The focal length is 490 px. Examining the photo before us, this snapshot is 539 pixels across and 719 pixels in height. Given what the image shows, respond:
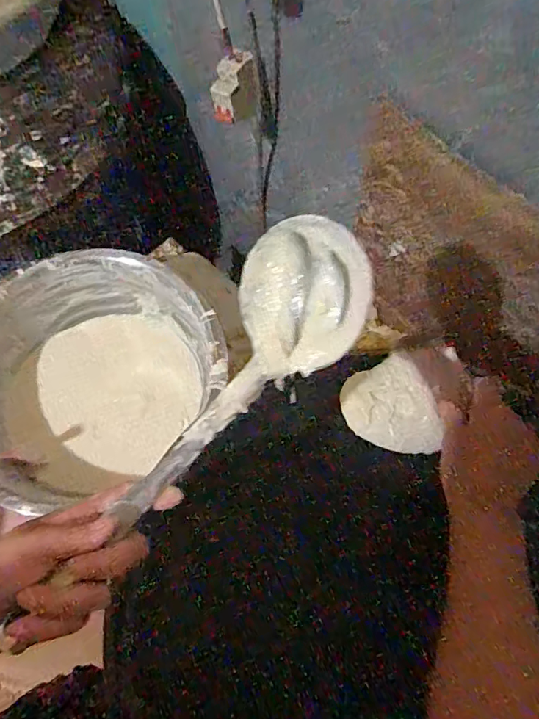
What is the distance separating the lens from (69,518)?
333 millimetres

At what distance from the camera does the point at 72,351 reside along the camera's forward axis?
0.878 metres

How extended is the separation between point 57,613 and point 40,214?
64.4 cm

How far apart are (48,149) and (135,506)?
2.199 feet

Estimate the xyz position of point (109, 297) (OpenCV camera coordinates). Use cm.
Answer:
(-28.0, -10.8, 86.8)

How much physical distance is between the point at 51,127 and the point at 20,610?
0.758 meters

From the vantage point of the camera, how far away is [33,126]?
2.666 ft

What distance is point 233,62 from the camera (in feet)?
2.266

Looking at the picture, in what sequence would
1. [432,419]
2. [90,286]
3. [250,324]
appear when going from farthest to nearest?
[90,286] → [432,419] → [250,324]

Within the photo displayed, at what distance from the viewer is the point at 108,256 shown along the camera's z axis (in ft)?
2.655

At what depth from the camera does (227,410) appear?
0.361 m

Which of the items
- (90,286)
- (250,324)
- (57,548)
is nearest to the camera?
(57,548)

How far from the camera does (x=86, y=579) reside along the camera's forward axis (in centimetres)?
31.6

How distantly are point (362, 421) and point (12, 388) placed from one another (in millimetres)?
596

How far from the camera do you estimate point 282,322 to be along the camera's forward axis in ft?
1.299

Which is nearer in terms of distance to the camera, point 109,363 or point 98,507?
point 98,507

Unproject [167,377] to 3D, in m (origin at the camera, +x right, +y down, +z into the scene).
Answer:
(-0.177, 0.033, 0.851)

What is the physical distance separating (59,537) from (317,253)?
26.8cm

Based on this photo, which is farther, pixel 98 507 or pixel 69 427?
pixel 69 427

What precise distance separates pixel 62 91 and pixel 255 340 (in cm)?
69.7

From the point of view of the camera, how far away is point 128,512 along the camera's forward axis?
1.099ft

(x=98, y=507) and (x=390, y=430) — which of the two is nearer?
(x=98, y=507)

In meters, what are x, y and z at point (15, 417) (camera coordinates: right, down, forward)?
(-0.408, 0.094, 0.789)
